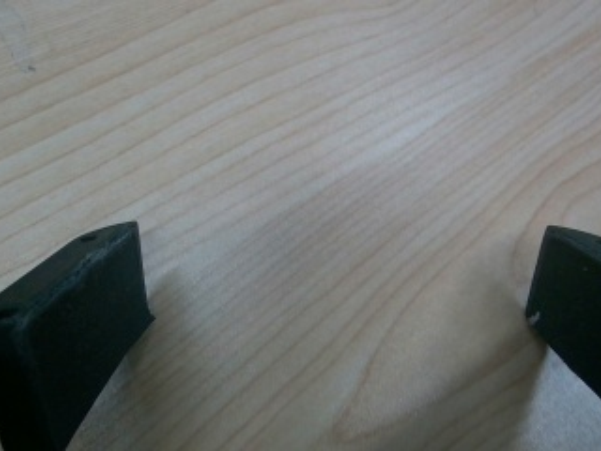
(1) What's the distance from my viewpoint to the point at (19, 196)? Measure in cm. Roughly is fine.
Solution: About 11 cm.
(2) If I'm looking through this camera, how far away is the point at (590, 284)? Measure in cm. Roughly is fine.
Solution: About 7 cm.
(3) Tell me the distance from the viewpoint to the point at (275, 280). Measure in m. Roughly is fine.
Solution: About 0.10 m.
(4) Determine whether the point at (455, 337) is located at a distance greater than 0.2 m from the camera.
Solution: No.
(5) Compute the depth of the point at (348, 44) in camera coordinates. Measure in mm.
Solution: About 140 mm.
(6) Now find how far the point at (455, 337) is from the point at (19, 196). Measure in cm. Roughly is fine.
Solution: About 12 cm.
